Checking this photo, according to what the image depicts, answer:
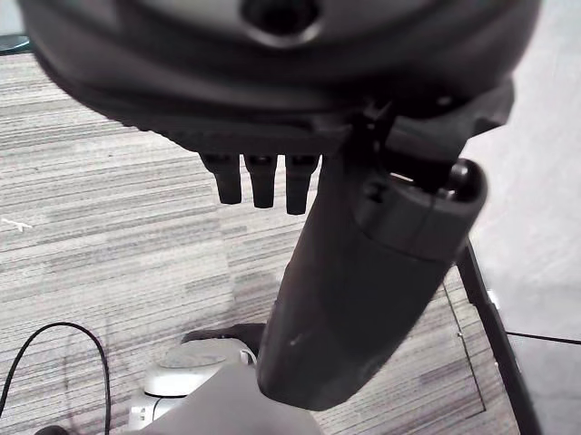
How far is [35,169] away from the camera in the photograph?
572mm

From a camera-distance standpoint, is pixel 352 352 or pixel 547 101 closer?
pixel 352 352

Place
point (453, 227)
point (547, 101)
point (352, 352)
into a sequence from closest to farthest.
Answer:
point (453, 227) < point (352, 352) < point (547, 101)

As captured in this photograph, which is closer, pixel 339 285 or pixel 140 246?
pixel 339 285

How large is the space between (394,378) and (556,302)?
33.9 cm

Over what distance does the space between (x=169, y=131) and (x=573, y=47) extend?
0.632 m

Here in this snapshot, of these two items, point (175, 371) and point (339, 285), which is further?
point (175, 371)

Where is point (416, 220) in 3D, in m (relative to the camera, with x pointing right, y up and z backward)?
(0.028, 0.001, -0.061)

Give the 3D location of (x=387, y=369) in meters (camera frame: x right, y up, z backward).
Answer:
(0.201, -0.303, -0.582)

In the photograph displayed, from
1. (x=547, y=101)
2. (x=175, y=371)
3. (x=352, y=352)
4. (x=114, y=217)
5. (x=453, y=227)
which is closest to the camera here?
(x=453, y=227)

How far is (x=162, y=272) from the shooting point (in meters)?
0.558

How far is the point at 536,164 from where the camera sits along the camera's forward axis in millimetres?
499

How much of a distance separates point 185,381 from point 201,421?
141mm

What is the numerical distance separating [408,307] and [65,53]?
0.308 ft

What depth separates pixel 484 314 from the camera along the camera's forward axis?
0.654 meters

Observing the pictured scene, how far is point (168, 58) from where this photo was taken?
4.6cm

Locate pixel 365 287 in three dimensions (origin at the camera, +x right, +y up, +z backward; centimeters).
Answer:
(2.0, -1.7, -7.4)

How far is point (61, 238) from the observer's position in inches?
21.48

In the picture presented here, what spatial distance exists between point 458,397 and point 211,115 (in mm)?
770

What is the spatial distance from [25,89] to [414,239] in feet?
2.968

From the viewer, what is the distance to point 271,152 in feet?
0.243

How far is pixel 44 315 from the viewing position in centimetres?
50.8

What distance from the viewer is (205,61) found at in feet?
0.152
